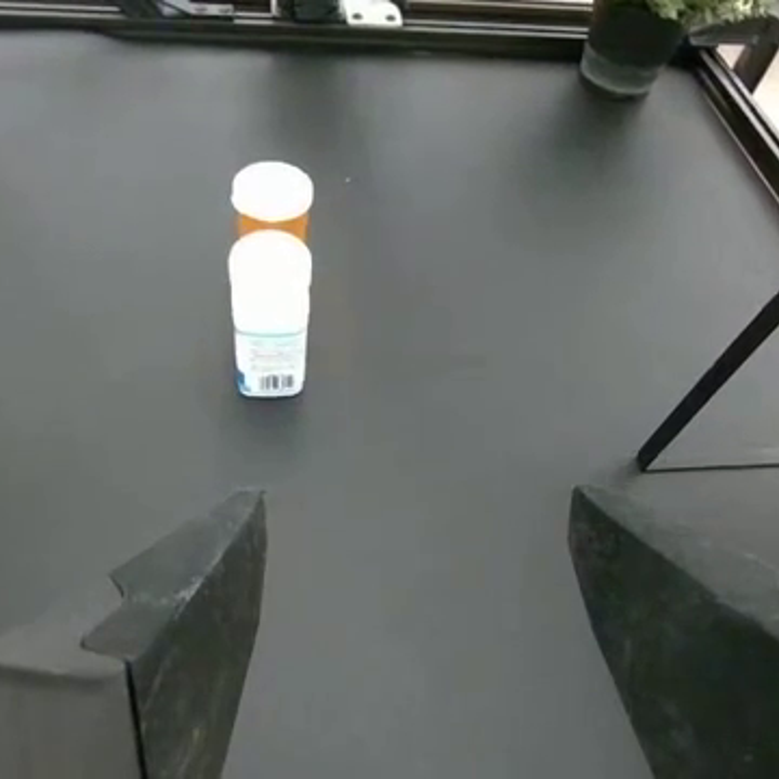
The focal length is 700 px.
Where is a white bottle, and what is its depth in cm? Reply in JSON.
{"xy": [271, 258], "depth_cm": 33.8}
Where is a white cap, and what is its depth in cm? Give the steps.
Location: (271, 187)
Endpoints: (232, 191), (312, 191)
Span in the image = 312 - 232 = 80 px
Real span ≈ 4.5 cm
Depth = focal length · real span / span in the image = 700 · 4.5 / 80 = 39.4 cm
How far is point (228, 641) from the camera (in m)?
0.084
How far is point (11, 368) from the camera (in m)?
0.390
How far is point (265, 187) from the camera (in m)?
0.400
